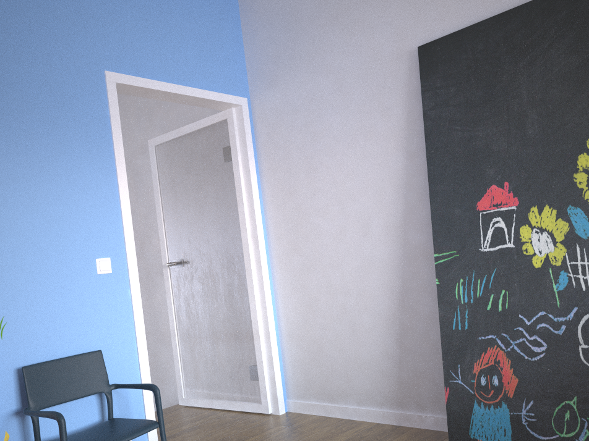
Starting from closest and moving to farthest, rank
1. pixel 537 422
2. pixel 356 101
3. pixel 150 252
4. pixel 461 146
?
pixel 537 422 < pixel 461 146 < pixel 356 101 < pixel 150 252

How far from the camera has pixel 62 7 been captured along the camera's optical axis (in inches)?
113

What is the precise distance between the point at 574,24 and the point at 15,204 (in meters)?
2.58

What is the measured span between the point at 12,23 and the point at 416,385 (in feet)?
8.97

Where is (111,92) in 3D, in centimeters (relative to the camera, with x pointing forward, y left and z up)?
(299, 98, 69)

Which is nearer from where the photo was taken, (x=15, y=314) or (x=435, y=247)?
(x=15, y=314)

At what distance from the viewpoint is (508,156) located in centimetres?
251

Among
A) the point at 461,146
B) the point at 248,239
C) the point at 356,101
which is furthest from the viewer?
the point at 248,239

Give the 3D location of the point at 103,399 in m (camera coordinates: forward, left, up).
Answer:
(2.68, 0.96, -0.90)

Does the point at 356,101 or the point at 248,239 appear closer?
the point at 356,101

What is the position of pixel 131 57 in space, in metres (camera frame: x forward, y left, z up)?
(3.13, 0.91, 0.91)

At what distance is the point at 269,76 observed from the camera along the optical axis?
12.0ft

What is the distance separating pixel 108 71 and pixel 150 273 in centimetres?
210

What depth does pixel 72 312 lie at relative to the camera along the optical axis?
2.64 metres

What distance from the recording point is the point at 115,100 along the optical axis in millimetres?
2995

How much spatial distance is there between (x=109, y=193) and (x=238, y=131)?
113cm

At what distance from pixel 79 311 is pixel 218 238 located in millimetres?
1329

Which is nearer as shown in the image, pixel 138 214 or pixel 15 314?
pixel 15 314

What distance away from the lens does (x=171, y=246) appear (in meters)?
4.17

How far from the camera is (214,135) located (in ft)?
12.6

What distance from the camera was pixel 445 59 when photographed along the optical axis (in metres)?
2.77

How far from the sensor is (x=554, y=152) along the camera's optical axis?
2.38 m

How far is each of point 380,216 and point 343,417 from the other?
4.13ft
